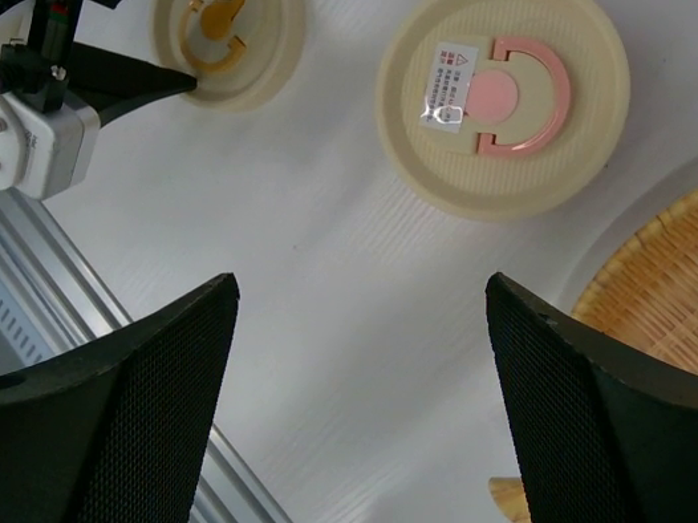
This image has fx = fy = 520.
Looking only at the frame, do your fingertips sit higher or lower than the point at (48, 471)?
Higher.
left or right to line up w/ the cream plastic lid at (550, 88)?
Right.
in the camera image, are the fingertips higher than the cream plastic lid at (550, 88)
No.
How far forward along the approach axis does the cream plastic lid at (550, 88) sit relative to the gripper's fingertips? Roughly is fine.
11 centimeters.
